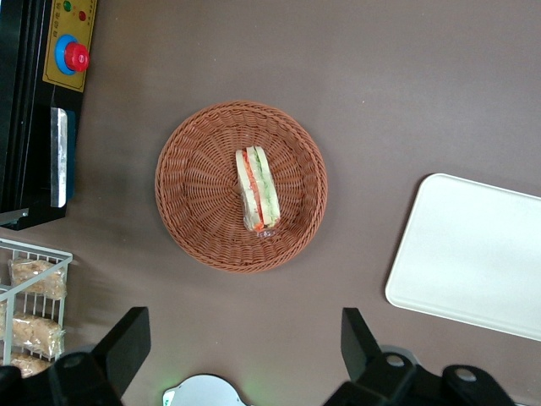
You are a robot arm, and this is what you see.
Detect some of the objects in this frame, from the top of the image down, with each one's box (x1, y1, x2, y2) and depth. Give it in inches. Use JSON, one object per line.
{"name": "black machine", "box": [0, 0, 97, 229], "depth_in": 18.0}
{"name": "round wicker basket", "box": [156, 101, 327, 273], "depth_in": 24.2}
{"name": "wrapped sandwich", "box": [236, 146, 281, 236], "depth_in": 19.9}
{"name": "white tray", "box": [385, 174, 541, 341], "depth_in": 24.0}
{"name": "white wire rack", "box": [0, 238, 73, 365], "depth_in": 26.8}
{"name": "packaged bread", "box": [8, 258, 67, 300], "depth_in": 24.6}
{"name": "packaged bread", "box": [13, 314, 65, 359], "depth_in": 25.3}

